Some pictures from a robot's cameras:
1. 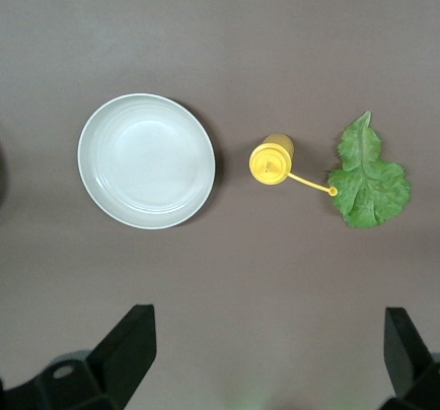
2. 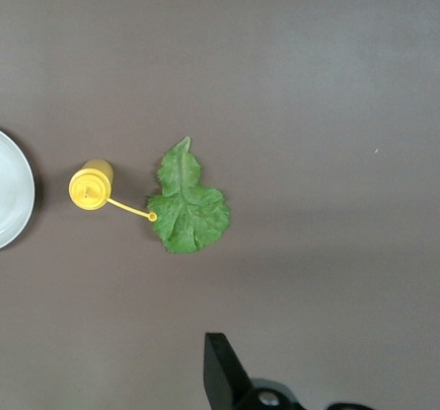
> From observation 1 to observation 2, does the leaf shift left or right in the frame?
Left
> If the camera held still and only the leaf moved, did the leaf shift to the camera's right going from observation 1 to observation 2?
No
